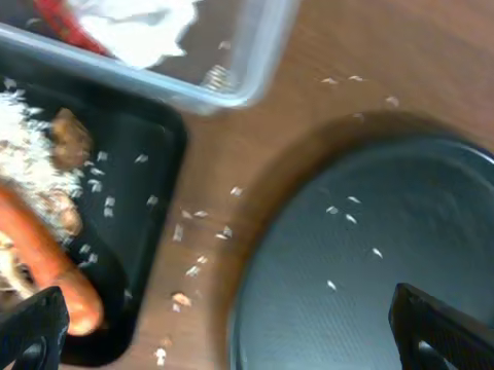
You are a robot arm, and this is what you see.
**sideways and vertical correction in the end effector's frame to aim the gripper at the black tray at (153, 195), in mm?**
Left by 61 mm / down by 53 mm

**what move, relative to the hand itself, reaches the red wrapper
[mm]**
Left by 121 mm / up by 73 mm / forward by 202 mm

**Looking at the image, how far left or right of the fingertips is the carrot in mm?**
Left by 130 mm

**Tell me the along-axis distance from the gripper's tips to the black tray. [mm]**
166 mm

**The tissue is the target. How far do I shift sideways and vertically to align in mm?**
Left by 70 mm / up by 73 mm

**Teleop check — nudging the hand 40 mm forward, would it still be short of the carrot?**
Yes

